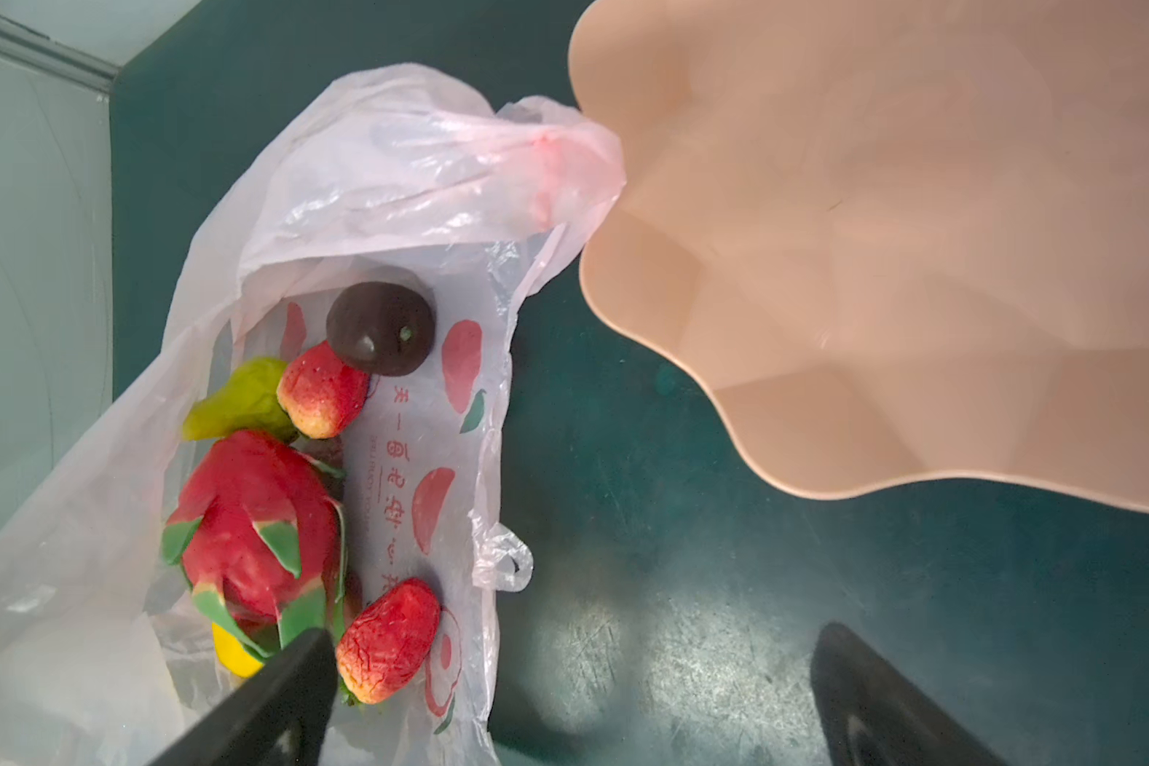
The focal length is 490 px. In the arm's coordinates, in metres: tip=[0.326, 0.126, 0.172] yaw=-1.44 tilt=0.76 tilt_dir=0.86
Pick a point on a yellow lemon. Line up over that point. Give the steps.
Yellow lemon: pixel (234, 657)
Where the gripper would land: (740, 512)
Offset right in the picture ~ -0.338 m
Offset up in the picture ~ -0.118 m
Picture right, in the arm's axes = (cos(yaw), sin(yaw)) = (cos(-1.44), sin(-1.44)) = (0.130, -0.991)
Picture up, in the arm's axes = (-sin(yaw), cos(yaw)) = (0.991, 0.130)
Move = offset right * picture right + offset up * picture up = -0.338 * (0.130, -0.991) + (-0.118) * (0.991, 0.130) = (-0.161, 0.320) m
Target = tip + move = (0.326, 0.126) + (-0.161, 0.320) = (0.165, 0.446) m
Length of the move = sqrt((-0.161)**2 + 0.320**2) = 0.358 m
Lined up to begin with (within 0.02 m)? 0.358 >= 0.02, so no
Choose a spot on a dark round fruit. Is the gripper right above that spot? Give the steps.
Dark round fruit: pixel (380, 328)
Where the gripper would land: (740, 512)
Offset right in the picture ~ -0.196 m
Offset up in the picture ~ 0.092 m
Picture right, in the arm's axes = (cos(yaw), sin(yaw)) = (cos(-1.44), sin(-1.44)) = (0.130, -0.991)
Picture up, in the arm's axes = (-sin(yaw), cos(yaw)) = (0.991, 0.130)
Move = offset right * picture right + offset up * picture up = -0.196 * (0.130, -0.991) + 0.092 * (0.991, 0.130) = (0.066, 0.206) m
Target = tip + move = (0.326, 0.126) + (0.066, 0.206) = (0.392, 0.332) m
Length of the move = sqrt(0.066**2 + 0.206**2) = 0.216 m
Lined up (within 0.02 m)? 0.216 >= 0.02, so no
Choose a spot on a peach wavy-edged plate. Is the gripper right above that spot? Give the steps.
Peach wavy-edged plate: pixel (948, 218)
Where the gripper would land: (740, 512)
Offset right in the picture ~ 0.083 m
Offset up in the picture ~ 0.115 m
Picture right, in the arm's axes = (cos(yaw), sin(yaw)) = (cos(-1.44), sin(-1.44)) = (0.130, -0.991)
Picture up, in the arm's axes = (-sin(yaw), cos(yaw)) = (0.991, 0.130)
Move = offset right * picture right + offset up * picture up = 0.083 * (0.130, -0.991) + 0.115 * (0.991, 0.130) = (0.125, -0.067) m
Target = tip + move = (0.326, 0.126) + (0.125, -0.067) = (0.451, 0.059) m
Length of the move = sqrt(0.125**2 + (-0.067)**2) = 0.142 m
Lined up (within 0.02 m)? 0.142 >= 0.02, so no
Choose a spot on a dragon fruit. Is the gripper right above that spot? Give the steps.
Dragon fruit: pixel (259, 520)
Where the gripper would land: (740, 512)
Offset right in the picture ~ -0.280 m
Offset up in the picture ~ -0.020 m
Picture right, in the arm's axes = (cos(yaw), sin(yaw)) = (cos(-1.44), sin(-1.44)) = (0.130, -0.991)
Picture up, in the arm's axes = (-sin(yaw), cos(yaw)) = (0.991, 0.130)
Move = offset right * picture right + offset up * picture up = -0.280 * (0.130, -0.991) + (-0.020) * (0.991, 0.130) = (-0.056, 0.275) m
Target = tip + move = (0.326, 0.126) + (-0.056, 0.275) = (0.270, 0.401) m
Length of the move = sqrt((-0.056)**2 + 0.275**2) = 0.281 m
Lined up (within 0.02 m)? 0.281 >= 0.02, so no
